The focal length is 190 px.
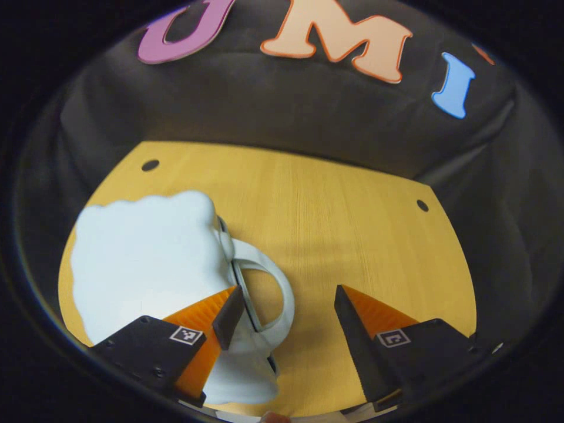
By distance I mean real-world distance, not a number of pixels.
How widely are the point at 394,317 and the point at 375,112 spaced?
463 mm

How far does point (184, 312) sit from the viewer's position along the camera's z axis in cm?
9.4

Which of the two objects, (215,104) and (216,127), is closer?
(215,104)

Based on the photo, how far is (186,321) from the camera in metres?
0.08

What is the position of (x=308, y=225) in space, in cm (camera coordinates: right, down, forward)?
(5.0, 3.0, 36.0)

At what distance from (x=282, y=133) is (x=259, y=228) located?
10.99 inches

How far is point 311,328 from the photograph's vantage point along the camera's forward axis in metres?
0.23

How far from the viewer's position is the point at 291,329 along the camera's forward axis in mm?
222

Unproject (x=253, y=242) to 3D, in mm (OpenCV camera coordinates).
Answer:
(-50, 61, 318)

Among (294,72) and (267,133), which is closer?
(294,72)

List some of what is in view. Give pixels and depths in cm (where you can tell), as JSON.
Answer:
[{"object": "small pale blue suitcase", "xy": [147, 264]}, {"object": "yellow table", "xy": [341, 235], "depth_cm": 35.3}]

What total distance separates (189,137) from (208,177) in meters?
0.18

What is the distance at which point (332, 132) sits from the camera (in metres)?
0.42

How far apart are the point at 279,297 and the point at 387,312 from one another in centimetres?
19.5

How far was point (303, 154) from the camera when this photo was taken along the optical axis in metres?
0.49

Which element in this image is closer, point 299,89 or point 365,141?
point 299,89

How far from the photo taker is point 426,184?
0.54 metres

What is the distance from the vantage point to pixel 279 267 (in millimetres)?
292
